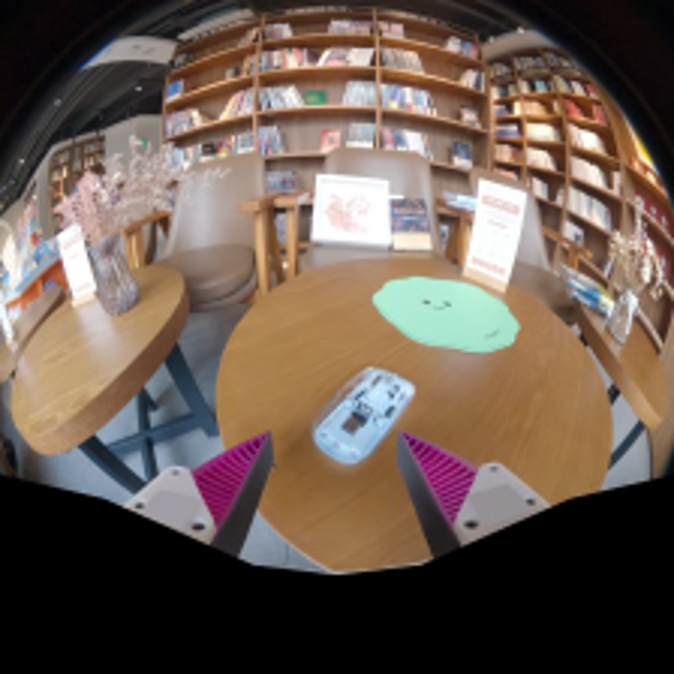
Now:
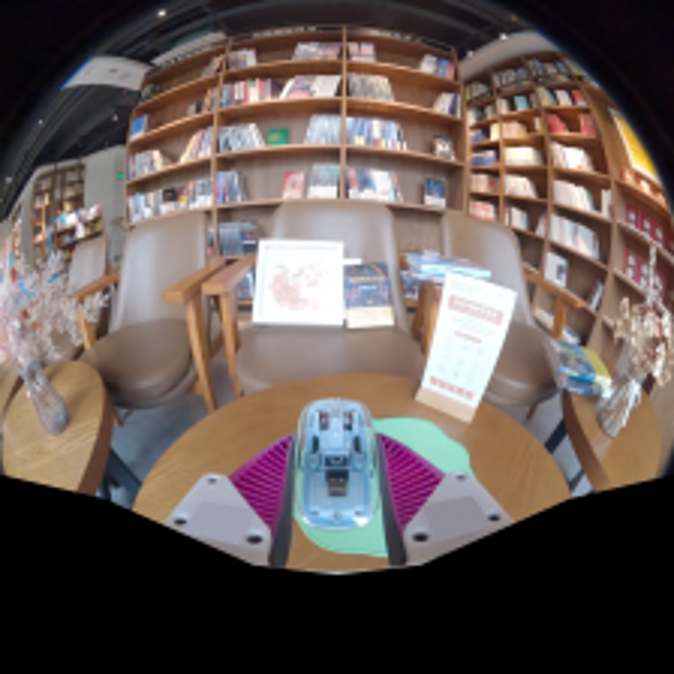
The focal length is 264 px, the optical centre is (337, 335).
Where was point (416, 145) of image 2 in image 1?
[445, 113]
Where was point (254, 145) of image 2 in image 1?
[293, 104]
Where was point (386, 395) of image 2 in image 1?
[439, 270]
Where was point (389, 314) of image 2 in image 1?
[428, 240]
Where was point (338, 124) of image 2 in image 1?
[373, 90]
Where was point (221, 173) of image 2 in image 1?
[262, 128]
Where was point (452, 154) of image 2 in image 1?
[478, 123]
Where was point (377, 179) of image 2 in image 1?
[409, 138]
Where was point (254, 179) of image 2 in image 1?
[292, 134]
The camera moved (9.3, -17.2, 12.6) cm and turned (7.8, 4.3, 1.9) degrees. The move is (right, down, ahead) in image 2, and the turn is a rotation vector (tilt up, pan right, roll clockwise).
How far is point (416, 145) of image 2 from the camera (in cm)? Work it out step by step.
Same point in image 1: (445, 113)
Lens distortion: too large to triangulate
Depth by eye ≈ 158.7 cm
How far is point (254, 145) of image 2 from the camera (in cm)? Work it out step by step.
Same point in image 1: (293, 104)
Lens distortion: too large to triangulate
Depth by eye ≈ 135.7 cm
